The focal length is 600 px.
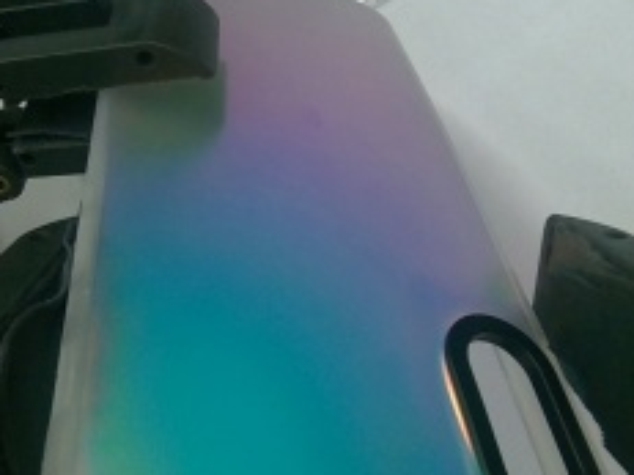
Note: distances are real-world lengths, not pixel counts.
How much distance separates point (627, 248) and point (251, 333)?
2.08 inches

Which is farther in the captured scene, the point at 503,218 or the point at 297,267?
the point at 503,218

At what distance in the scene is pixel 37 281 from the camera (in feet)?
0.238

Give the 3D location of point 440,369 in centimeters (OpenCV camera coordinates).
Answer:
(1.7, 1.8, 8.7)

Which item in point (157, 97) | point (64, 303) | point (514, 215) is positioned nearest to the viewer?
point (64, 303)

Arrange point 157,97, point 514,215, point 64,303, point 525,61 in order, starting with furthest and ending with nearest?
point 525,61 → point 514,215 → point 157,97 → point 64,303

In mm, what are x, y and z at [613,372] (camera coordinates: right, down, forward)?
(40, 18, 84)

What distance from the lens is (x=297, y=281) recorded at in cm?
8.6

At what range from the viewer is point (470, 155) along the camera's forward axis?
206 millimetres

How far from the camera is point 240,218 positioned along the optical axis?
0.293ft

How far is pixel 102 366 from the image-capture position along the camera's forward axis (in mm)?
69

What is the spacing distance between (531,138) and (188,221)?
0.153 m

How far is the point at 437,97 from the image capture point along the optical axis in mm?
221

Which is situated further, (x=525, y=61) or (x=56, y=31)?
(x=525, y=61)

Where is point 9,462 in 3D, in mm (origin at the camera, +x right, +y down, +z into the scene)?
(-34, 25, 64)

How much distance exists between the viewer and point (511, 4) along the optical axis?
23.6 cm

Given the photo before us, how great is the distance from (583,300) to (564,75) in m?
0.151

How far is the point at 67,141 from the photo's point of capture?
11.7cm

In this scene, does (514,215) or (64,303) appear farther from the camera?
(514,215)

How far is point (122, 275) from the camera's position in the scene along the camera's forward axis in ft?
0.252

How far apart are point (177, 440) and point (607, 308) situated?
0.059 metres

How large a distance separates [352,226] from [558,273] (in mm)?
32
